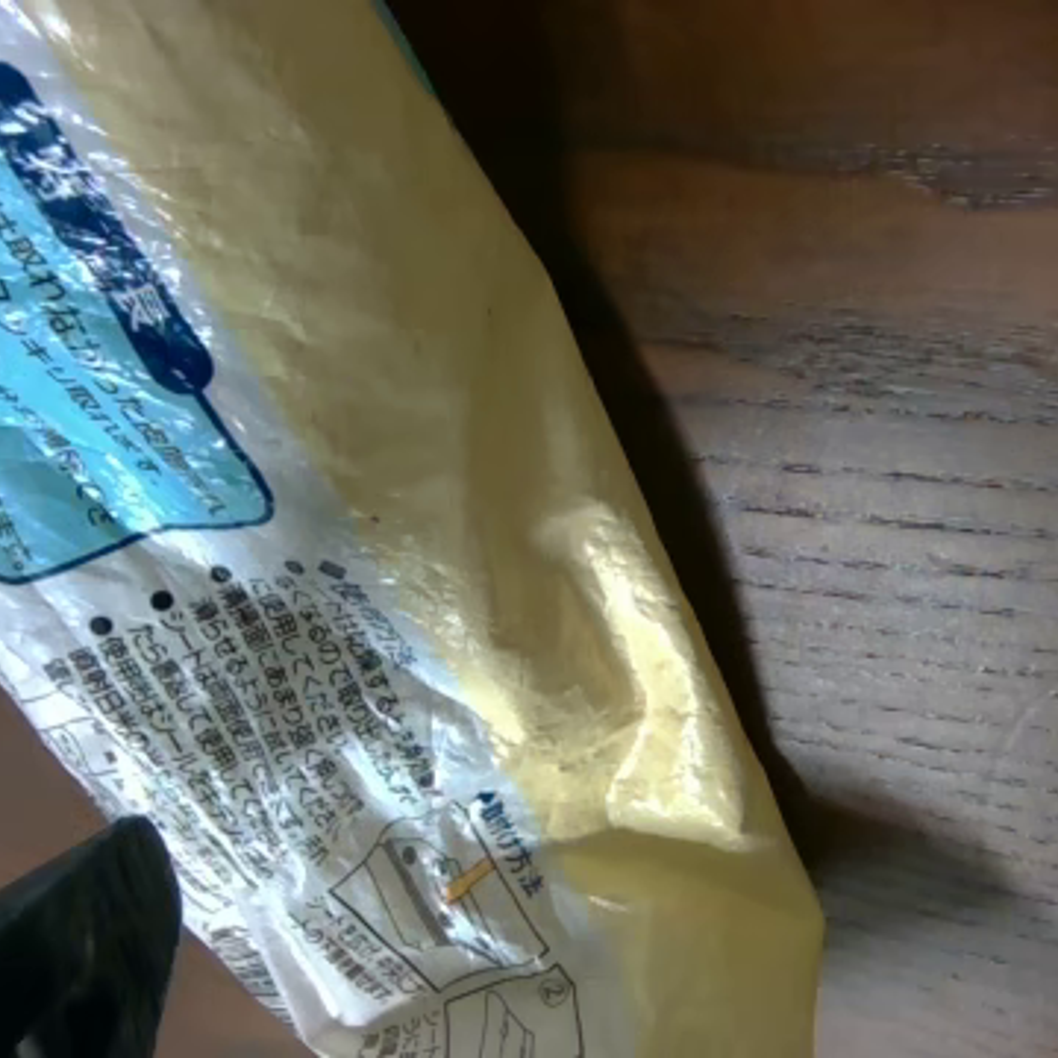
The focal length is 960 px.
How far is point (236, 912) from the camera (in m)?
0.121
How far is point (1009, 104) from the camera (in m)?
0.083
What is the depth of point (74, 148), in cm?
6.9
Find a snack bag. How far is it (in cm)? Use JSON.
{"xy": [136, 298], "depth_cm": 7.6}
